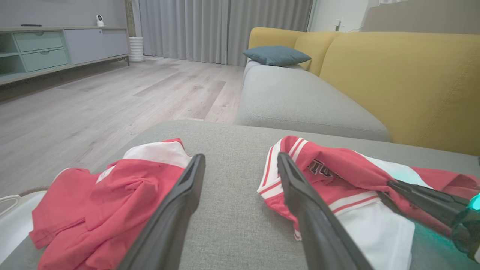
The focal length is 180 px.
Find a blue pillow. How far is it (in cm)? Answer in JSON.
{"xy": [277, 55], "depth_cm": 160.0}
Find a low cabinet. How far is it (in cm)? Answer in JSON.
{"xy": [56, 44], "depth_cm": 155.8}
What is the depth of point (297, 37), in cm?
249.2
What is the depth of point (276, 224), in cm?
22.9
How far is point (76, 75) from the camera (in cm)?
199.8
